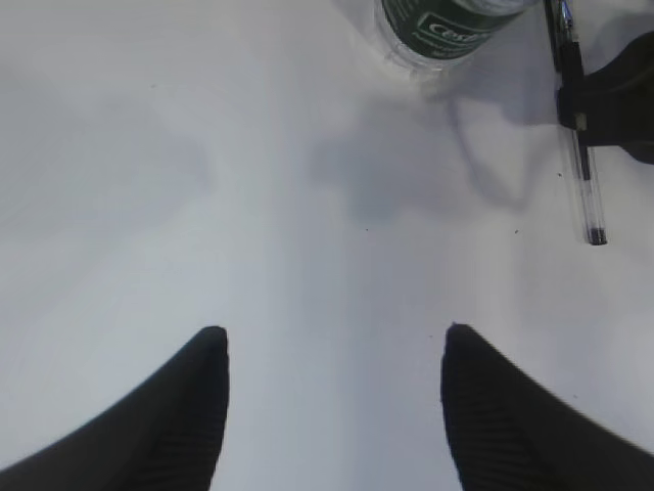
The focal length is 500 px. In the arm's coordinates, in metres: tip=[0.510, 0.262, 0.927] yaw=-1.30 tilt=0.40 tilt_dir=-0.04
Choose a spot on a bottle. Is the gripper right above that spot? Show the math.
Bottle: pixel (430, 36)
Spot straight below the gripper: (296, 290)
Error right in the picture: about 0.053 m
Error up in the picture: about 0.116 m
Picture right, in the arm's axes = (cos(yaw), sin(yaw)) = (cos(-1.30), sin(-1.30)) = (0.267, -0.964)
Picture up, in the arm's axes = (-sin(yaw), cos(yaw)) = (0.964, 0.267)
Move = error right * picture right + error up * picture up = 0.053 * (0.267, -0.964) + 0.116 * (0.964, 0.267) = (0.126, -0.020) m
New position = tip + move = (0.510, 0.262) + (0.126, -0.020) = (0.636, 0.242) m
Distance to move = sqrt(0.126^2 + (-0.020)^2) = 0.128 m
Lined up (within 0.02 m)? 0.128 >= 0.02, so no
